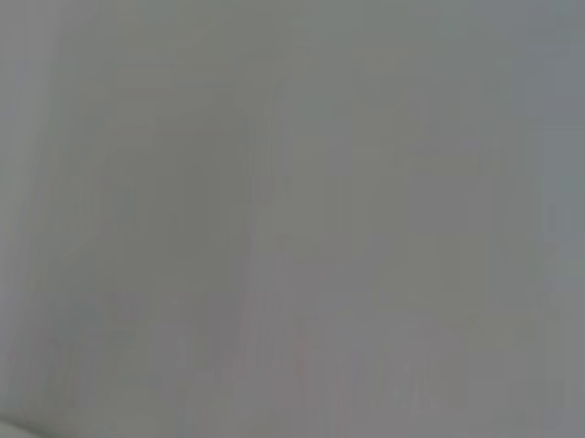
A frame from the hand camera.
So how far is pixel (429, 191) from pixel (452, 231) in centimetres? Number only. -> 3.0
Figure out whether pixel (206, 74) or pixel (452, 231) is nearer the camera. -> pixel (452, 231)
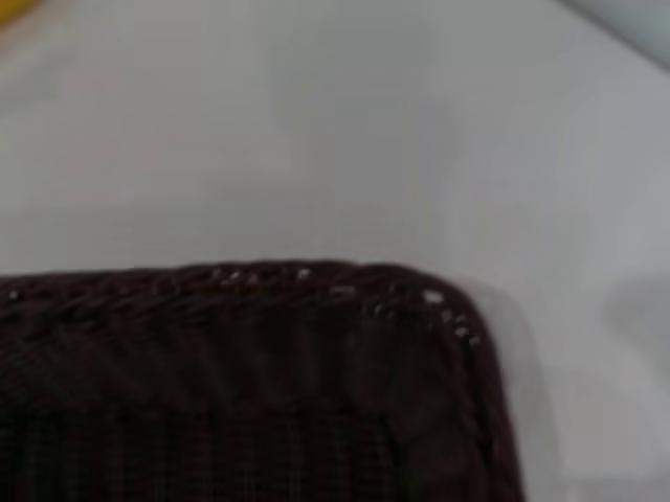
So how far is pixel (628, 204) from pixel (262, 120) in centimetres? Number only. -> 20.6
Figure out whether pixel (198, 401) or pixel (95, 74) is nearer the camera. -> pixel (198, 401)
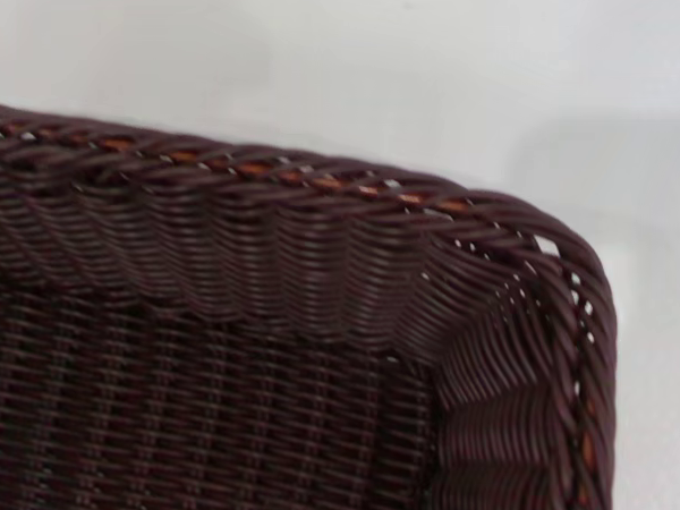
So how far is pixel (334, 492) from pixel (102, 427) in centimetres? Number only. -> 9.2
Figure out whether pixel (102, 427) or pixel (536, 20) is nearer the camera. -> pixel (102, 427)
